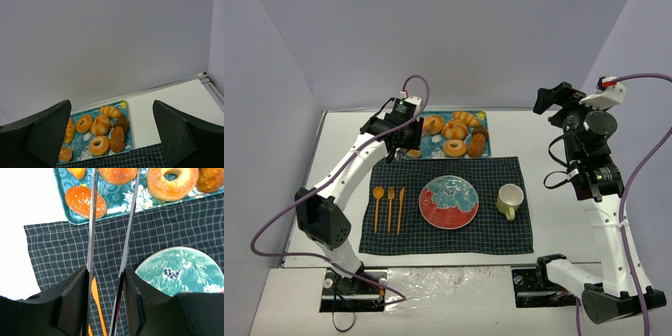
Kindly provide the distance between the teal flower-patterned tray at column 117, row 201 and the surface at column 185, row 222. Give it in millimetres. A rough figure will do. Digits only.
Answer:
152
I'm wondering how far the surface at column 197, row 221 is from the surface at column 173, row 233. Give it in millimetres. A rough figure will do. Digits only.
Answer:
61
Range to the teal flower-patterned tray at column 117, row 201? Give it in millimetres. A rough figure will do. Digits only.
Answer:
313
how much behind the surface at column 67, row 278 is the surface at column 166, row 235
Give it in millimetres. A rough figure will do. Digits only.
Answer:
204
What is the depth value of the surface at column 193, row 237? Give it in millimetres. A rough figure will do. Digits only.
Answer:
318
